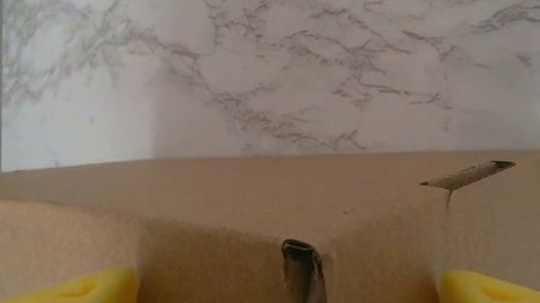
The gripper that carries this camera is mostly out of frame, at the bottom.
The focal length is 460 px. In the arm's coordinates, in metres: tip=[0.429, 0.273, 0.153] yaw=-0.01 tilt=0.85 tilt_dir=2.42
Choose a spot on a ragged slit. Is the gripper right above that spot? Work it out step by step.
Ragged slit: at (303, 269)
Where the gripper would land: (289, 293)
Gap right in the picture ≈ 0.017 m
Gap up in the picture ≈ 0.011 m
Picture right, in the arm's axes = (cos(yaw), sin(yaw)) = (cos(-0.01), sin(-0.01)) = (1.000, -0.010)
Picture up, in the arm's axes = (-sin(yaw), cos(yaw)) = (0.010, 1.000)
Move = gap right × picture right + gap up × picture up = 0.017 × (1.000, -0.010) + 0.011 × (0.010, 1.000) = (0.017, 0.011) m
Goal = tip + move = (0.429, 0.273) + (0.017, 0.011) = (0.446, 0.284) m
Length of the move = √(0.017² + 0.011²) = 0.02025 m
Lined up (within 0.02 m)? 0.02025 ≥ 0.02, so no
